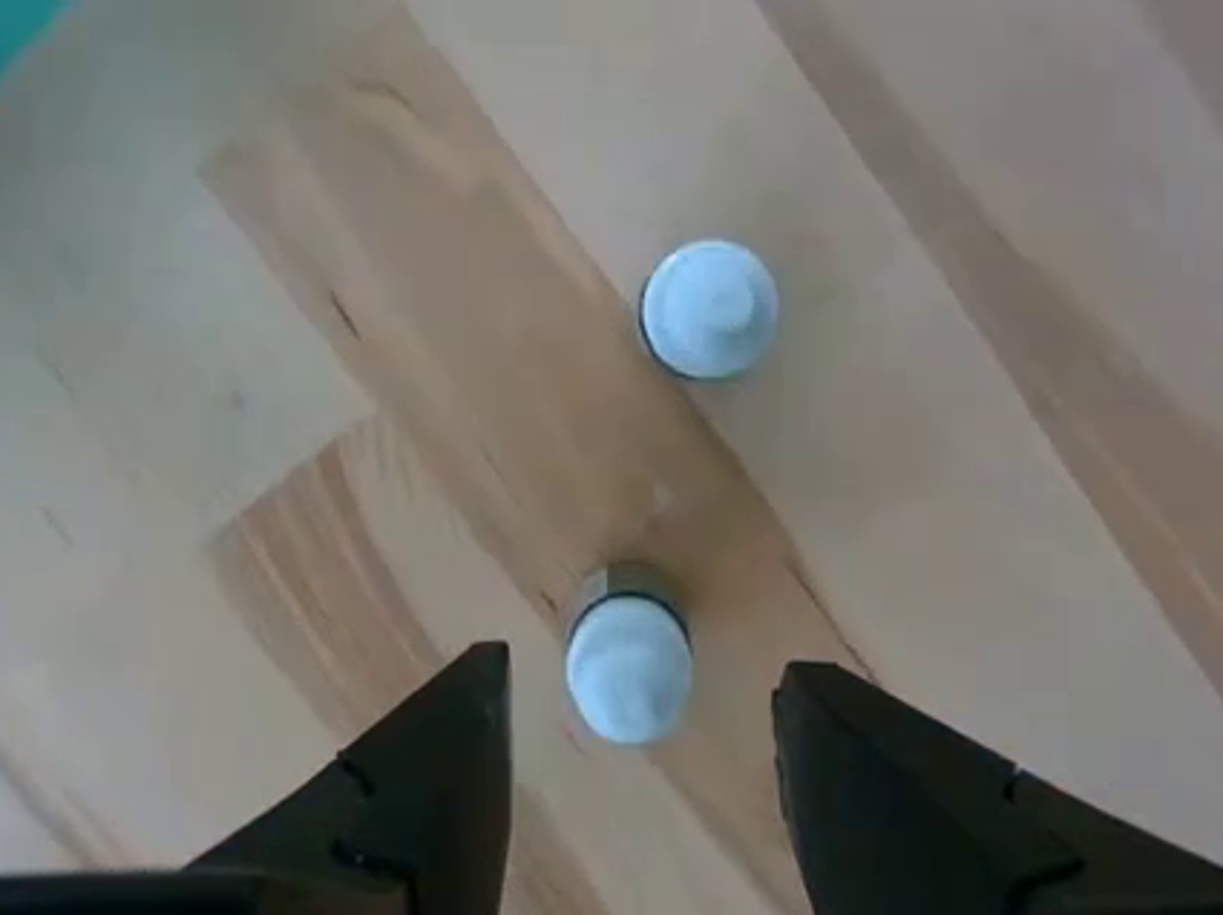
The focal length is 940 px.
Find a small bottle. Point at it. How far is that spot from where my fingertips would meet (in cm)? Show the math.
Where the fingertips would meet: pixel (655, 689), depth ≈ 11.0 cm
Small bottle: pixel (712, 292), depth ≈ 11.7 cm
Forward = object depth - fingertip depth = 11.7 - 11.0 = 0.7 cm
Right of the fingertips ≈ 0.8 cm
Down from the fingertips ≈ -4.8 cm
Distance = sqrt(forward^2 + right^2 + down^2) = sqrt(0.7^2 + 0.8^2 + (-4.8)^2) = 4.9 cm
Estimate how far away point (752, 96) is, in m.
0.147
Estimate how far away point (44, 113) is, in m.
0.152
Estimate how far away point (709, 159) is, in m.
0.149
